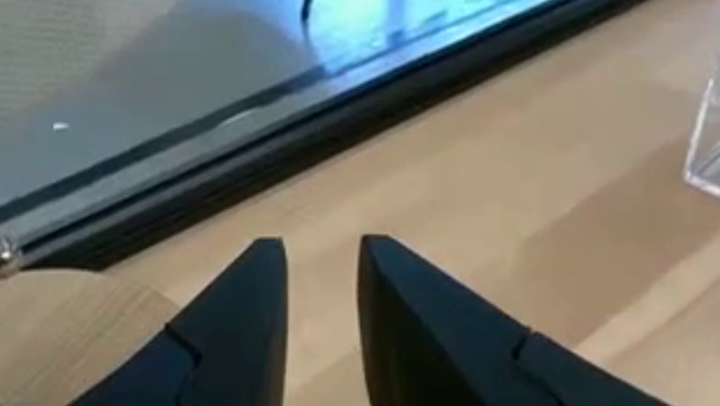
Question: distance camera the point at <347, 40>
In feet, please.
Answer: Its depth is about 7.6 feet.

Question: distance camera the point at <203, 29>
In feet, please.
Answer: Its depth is about 7.8 feet.

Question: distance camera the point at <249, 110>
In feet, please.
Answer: Its depth is about 6.5 feet.

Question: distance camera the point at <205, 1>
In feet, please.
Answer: Its depth is about 8.4 feet.

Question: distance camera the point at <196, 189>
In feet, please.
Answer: Its depth is about 1.1 feet.

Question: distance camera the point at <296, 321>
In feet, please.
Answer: Its depth is about 0.9 feet.

